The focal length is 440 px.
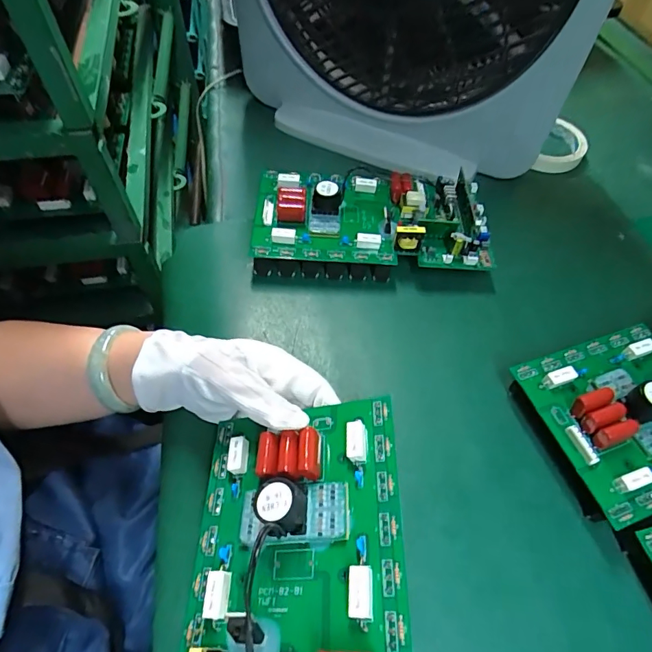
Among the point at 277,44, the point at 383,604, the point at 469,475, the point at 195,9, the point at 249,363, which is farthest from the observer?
the point at 195,9

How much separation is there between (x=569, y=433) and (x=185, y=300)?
0.35 meters

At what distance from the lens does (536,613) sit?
285 mm

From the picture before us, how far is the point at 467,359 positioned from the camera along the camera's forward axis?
39.1cm

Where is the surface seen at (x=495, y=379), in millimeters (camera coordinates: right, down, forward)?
(145, 45, 380)

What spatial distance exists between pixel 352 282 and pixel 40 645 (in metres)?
0.37

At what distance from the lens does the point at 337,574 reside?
0.24 meters

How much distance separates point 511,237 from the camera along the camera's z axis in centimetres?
47.1

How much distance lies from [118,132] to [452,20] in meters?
0.37

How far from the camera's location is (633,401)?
1.050 ft

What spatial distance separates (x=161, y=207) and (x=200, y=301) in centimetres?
27.1

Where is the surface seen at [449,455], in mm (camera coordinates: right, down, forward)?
(98, 102, 352)

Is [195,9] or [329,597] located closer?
[329,597]

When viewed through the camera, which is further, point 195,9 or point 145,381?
point 195,9

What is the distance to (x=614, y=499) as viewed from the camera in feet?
0.98

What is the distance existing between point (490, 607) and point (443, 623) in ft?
0.11

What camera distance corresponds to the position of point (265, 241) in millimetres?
410

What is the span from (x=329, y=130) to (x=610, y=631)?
530 millimetres

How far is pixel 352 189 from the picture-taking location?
1.497 feet

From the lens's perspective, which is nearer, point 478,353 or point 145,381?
point 145,381

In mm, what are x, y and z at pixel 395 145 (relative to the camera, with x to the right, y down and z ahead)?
(83, -215, 529)

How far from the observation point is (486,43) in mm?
416

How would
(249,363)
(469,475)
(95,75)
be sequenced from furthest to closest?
(95,75), (469,475), (249,363)
